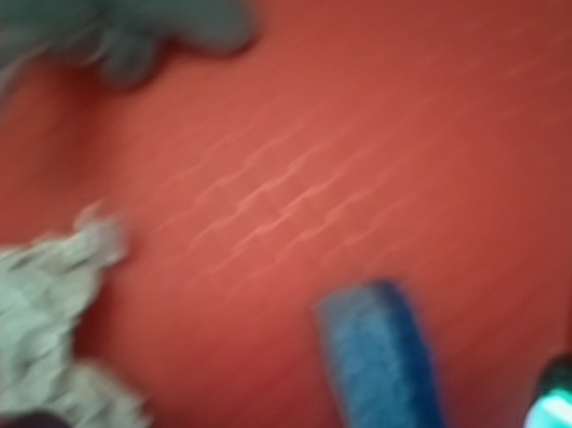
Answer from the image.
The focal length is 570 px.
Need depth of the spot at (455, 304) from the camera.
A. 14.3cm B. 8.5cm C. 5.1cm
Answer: A.
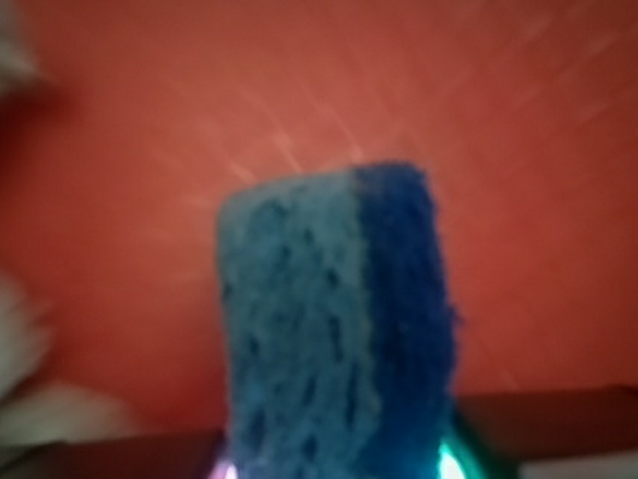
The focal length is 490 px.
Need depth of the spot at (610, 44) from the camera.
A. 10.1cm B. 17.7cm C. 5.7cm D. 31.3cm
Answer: A.
